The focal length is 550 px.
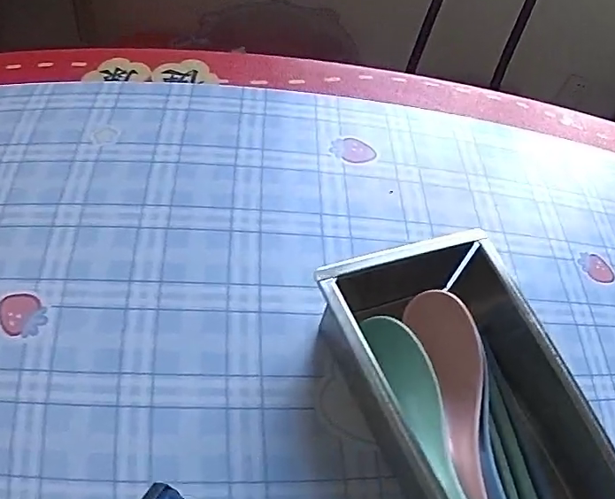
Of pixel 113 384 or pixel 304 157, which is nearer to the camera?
pixel 113 384

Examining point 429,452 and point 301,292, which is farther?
point 301,292

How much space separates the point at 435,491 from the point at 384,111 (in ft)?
0.915

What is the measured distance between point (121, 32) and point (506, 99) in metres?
0.915

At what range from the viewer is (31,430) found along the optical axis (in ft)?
0.710

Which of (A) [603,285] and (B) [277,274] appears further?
(A) [603,285]

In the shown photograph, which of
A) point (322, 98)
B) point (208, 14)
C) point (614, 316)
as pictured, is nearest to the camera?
point (614, 316)

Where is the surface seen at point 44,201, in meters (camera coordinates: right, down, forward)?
(-0.154, -0.033, 0.292)

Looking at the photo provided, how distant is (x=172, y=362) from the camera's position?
249mm

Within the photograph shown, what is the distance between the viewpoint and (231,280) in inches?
11.08

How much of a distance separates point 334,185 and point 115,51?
0.690 ft

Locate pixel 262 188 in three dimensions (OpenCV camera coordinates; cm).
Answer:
(-2.7, -3.7, 32.3)

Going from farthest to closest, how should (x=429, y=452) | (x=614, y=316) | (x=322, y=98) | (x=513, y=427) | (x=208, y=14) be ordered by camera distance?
(x=208, y=14) > (x=322, y=98) > (x=614, y=316) > (x=513, y=427) > (x=429, y=452)

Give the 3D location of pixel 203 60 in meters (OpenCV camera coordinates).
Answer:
(-0.081, -0.143, 0.392)

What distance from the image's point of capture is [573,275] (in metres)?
0.327

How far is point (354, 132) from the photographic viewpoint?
36.8 centimetres

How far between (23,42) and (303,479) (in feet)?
3.654

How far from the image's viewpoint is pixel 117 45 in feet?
3.569

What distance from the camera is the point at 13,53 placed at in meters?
0.372

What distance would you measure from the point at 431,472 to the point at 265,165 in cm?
21.0

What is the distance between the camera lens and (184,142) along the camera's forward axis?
1.104 feet

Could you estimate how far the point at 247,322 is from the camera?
0.879 feet

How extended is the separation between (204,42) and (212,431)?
957 millimetres
